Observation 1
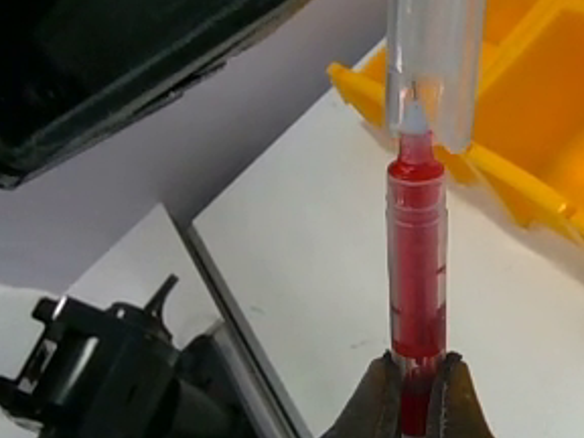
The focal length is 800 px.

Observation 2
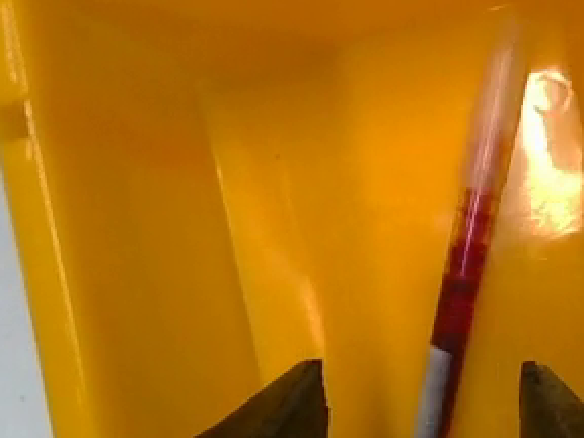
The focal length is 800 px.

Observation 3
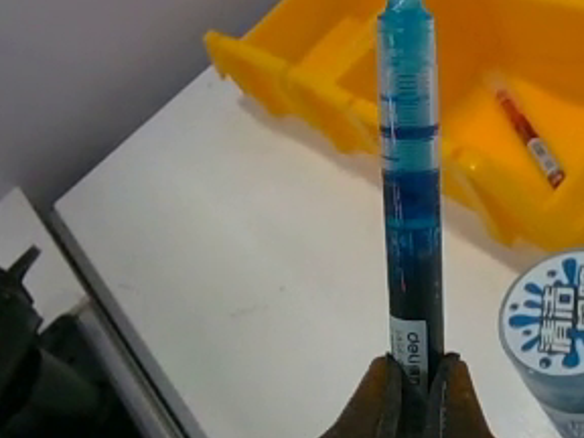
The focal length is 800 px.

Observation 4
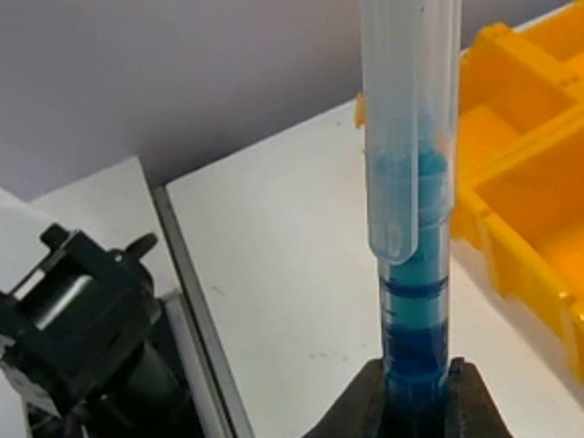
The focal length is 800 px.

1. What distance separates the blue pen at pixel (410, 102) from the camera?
0.096 m
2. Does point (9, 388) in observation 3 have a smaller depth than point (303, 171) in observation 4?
yes
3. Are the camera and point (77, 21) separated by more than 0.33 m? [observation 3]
yes
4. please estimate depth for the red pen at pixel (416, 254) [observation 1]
0.126 m
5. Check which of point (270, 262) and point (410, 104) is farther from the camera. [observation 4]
point (270, 262)
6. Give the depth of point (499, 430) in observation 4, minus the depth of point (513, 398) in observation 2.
-0.091 m
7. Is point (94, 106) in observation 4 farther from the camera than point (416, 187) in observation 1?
yes
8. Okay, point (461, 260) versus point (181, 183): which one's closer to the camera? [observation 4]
point (461, 260)
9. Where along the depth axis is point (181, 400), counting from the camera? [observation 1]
0.488 m
